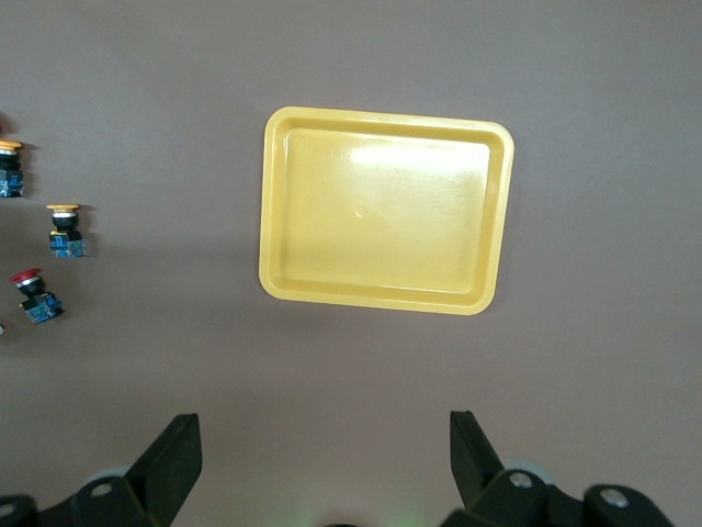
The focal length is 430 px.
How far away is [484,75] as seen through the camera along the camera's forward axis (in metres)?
0.567

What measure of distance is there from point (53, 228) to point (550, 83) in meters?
0.745

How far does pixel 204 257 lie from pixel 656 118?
659mm

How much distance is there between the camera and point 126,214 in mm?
625

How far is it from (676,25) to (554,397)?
531mm

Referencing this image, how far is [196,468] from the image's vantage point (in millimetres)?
146

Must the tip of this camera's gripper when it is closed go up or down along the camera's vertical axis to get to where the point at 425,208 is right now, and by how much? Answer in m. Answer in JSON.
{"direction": "up", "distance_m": 0.141}

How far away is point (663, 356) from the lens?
62.0 centimetres

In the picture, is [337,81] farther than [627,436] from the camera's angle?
No

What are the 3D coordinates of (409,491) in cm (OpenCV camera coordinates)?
(9.0, 36.3, 67.8)

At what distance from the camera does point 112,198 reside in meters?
0.622

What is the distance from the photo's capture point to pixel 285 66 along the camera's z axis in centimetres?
57.9

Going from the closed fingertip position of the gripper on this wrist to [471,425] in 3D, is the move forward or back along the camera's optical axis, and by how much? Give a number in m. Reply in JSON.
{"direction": "back", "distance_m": 0.029}

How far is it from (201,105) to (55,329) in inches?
16.53

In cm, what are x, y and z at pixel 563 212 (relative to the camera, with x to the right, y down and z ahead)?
(29.4, -7.4, 59.3)

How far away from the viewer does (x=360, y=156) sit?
0.596 m

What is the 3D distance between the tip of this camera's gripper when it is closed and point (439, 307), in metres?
0.459

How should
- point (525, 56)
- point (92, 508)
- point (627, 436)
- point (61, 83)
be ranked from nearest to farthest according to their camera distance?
1. point (92, 508)
2. point (525, 56)
3. point (61, 83)
4. point (627, 436)

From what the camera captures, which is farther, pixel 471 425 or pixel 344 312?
pixel 344 312

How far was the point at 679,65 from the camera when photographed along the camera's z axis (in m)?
0.553

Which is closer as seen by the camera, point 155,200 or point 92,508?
point 92,508

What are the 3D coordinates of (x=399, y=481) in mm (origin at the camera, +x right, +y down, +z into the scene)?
(74, 346, 675)

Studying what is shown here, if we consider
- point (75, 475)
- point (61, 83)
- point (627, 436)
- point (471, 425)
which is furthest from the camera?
point (75, 475)

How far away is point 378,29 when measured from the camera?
56.5 centimetres

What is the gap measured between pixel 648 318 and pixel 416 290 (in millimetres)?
340

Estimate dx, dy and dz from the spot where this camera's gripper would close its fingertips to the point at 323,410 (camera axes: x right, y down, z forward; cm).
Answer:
(-3.7, 16.6, 49.7)

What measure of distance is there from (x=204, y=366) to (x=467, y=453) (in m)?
0.607
